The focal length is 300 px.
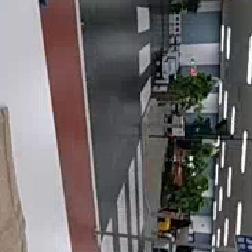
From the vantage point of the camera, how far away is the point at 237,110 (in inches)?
396.45

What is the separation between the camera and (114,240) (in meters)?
4.577

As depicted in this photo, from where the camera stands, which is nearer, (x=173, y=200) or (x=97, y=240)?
(x=97, y=240)

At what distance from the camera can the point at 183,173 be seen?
39.920 feet

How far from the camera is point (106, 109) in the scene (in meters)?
4.025

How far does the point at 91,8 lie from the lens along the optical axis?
3.294 meters

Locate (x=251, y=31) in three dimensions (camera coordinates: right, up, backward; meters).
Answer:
(3.338, 2.561, -8.135)

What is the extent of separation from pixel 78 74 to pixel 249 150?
21.166ft

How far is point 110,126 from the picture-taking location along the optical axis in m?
4.265

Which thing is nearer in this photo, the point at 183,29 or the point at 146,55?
the point at 146,55

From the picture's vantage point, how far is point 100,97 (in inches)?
144.43

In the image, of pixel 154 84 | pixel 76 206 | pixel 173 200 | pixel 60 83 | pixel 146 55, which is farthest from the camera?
pixel 173 200

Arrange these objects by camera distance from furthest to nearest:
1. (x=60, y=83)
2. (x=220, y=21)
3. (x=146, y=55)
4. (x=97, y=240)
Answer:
(x=220, y=21), (x=146, y=55), (x=97, y=240), (x=60, y=83)

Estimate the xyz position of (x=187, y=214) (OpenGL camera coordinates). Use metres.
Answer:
(2.209, -3.185, -11.204)

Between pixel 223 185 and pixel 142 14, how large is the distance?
8.085 m

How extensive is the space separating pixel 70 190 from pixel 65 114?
723mm

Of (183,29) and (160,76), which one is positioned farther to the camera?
(183,29)

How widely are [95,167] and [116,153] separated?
1074 millimetres

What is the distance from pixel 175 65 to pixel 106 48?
5817mm

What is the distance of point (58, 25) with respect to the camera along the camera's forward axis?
2.413m

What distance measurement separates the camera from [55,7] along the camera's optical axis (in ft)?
7.675

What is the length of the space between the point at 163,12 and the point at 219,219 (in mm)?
8724

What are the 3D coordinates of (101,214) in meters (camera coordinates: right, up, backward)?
(-0.327, -1.118, -3.844)
